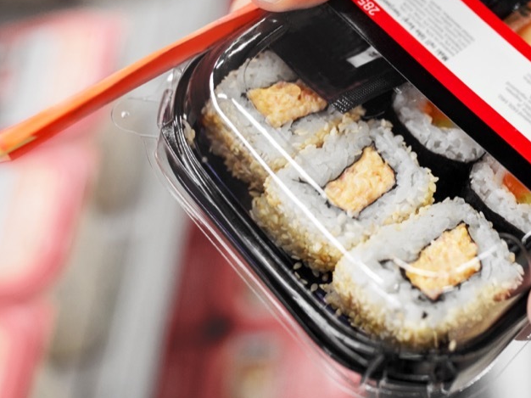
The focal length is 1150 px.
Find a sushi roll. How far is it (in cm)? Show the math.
Pixel: (428, 278)
Opposite edges: (338, 303), (511, 255)
Span in the image = sqrt((511 - 338)^2 + (303 - 255)^2) = 180 px
Physical span ≈ 6.0 cm
Depth = focal length * physical span / span in the image = 1150 * 6.0 / 180 = 38.3 cm
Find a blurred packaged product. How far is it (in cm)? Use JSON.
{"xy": [32, 86], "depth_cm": 67.5}
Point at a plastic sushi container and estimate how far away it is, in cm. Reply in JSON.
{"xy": [433, 141], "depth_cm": 40.1}
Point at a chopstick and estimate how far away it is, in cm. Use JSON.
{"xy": [143, 69], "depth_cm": 39.2}
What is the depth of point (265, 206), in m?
0.40
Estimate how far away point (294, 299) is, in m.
0.39
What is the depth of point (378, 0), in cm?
42.0
